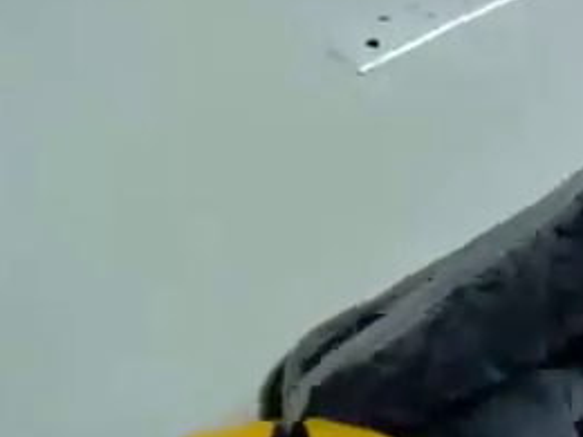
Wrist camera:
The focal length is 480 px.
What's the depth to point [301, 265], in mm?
roughly 255 millimetres
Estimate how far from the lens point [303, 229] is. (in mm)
roughly 266 millimetres
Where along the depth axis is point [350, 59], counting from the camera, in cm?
roughly 33.2 centimetres
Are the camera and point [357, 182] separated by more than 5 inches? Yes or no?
yes
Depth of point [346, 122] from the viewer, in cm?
roughly 30.2 centimetres
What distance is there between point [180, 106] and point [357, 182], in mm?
roughly 143 millimetres
